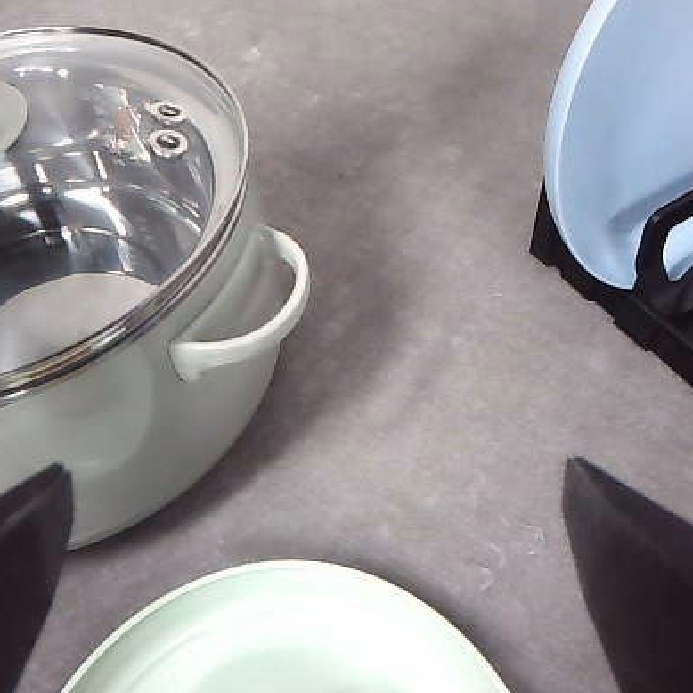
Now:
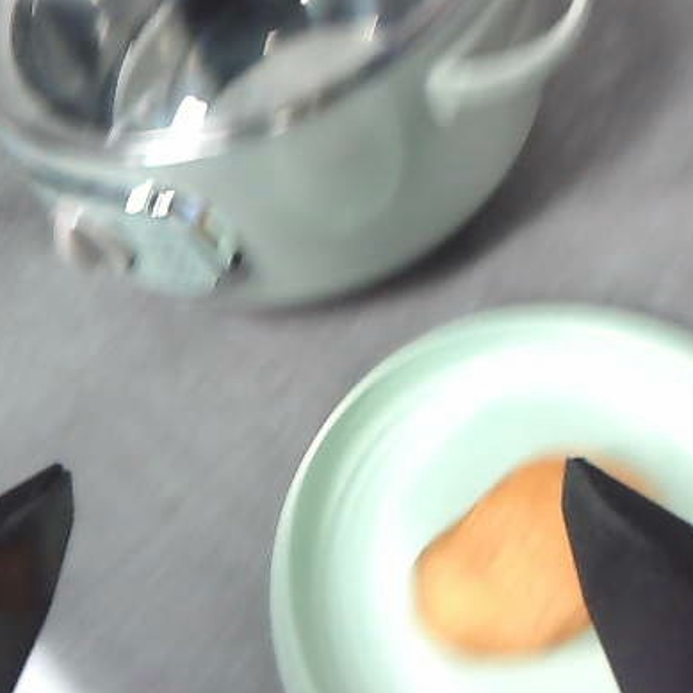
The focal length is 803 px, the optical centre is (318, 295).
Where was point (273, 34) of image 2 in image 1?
[31, 272]
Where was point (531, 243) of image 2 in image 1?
[274, 482]
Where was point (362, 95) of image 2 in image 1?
[105, 363]
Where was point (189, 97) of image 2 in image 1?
out of view
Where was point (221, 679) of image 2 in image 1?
out of view
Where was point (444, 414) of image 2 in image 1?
[187, 666]
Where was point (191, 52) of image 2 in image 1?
out of view
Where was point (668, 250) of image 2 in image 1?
[390, 487]
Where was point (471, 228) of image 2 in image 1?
[219, 468]
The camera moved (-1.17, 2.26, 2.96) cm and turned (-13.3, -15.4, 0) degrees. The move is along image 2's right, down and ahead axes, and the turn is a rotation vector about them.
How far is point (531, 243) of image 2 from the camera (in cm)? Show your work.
Match in image 1: (274, 482)
Lens distortion: small
With the camera's turn undone = (274, 482) rotated by (13.3, 15.4, 0) degrees = (492, 293)
Parallax in y = 293 - 243 = 50 px
Pixels from centre = 293 - 295 = -2 px
Depth = (focal length · move down - pixels from centre · move ahead) / parallax = (803 · 2.26 - (-2) · 2.96) / 50 = (1814.78 - (-5.92)) / 50 = 1820.7 / 50 = 36.4 cm
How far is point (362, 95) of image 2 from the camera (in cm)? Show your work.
Match in image 1: (105, 363)
Lens distortion: small
With the camera's turn undone = (105, 363) rotated by (13.3, 15.4, 0) degrees = (326, 175)
Parallax in y = 175 - 95 = 80 px
Pixels from centre = 175 - 295 = -120 px
Depth = (focal length · move down - pixels from centre · move ahead) / parallax = (803 · 2.26 - (-120) · 2.96) / 80 = (1814.78 - (-355.2)) / 80 = 2169.98 / 80 = 27.1 cm
